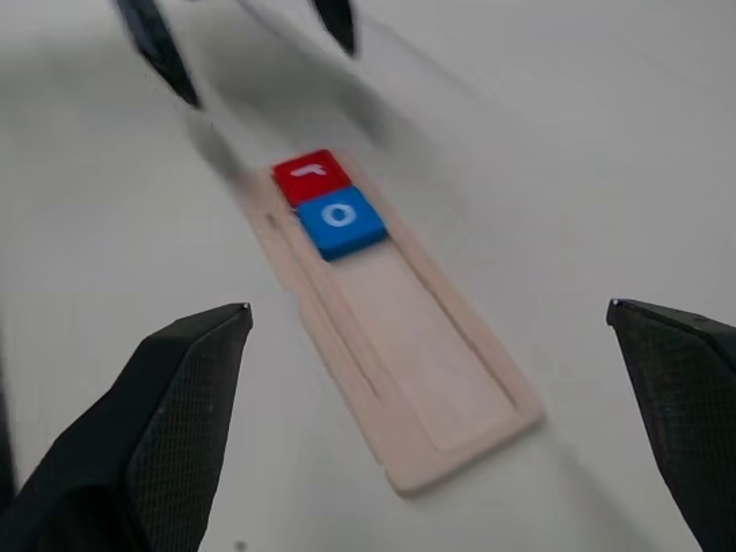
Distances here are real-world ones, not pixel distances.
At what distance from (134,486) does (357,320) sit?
170mm

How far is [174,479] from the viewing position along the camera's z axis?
0.067 metres

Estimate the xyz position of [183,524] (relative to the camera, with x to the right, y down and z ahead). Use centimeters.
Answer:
(-2.4, 3.2, 7.0)

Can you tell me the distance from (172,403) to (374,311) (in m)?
0.165

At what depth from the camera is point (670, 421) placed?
83mm

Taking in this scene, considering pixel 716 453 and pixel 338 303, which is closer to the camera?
pixel 716 453

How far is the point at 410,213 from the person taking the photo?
270mm

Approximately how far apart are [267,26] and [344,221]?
0.205 m

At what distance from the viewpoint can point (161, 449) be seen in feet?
0.211

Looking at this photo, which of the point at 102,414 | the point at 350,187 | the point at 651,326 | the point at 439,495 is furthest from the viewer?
the point at 350,187

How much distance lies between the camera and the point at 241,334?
102 millimetres

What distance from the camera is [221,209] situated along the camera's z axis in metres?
0.270

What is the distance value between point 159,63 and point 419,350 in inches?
6.43

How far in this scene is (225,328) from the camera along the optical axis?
0.091 meters

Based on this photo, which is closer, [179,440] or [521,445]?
[179,440]

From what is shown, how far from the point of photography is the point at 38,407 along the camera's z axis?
0.683 ft

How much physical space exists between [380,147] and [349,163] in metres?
0.022

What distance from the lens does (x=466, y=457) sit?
0.193 meters

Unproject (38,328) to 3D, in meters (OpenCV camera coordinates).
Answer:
(-0.141, 0.023, 0.230)

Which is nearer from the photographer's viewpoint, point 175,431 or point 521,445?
point 175,431

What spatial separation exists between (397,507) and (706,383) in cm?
13.4

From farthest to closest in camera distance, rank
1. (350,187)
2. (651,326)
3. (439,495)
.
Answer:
(350,187) > (439,495) > (651,326)

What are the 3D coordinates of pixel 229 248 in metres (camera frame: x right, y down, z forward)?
(-0.066, -0.013, 0.255)
